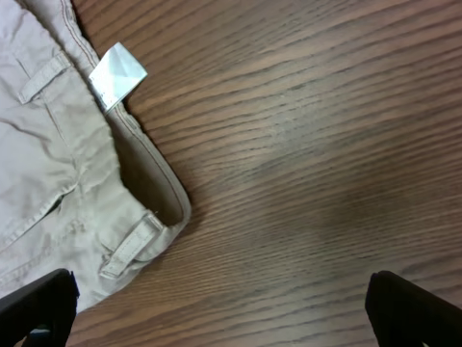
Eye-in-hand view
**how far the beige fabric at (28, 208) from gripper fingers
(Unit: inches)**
9.5 inches.

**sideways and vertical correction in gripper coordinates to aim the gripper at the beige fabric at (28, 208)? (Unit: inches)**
Left: 6.6 inches and down: 2.7 inches.

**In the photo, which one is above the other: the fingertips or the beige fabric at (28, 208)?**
The beige fabric at (28, 208).

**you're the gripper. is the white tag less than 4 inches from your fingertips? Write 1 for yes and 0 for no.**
0

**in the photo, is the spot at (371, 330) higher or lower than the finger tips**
Lower.

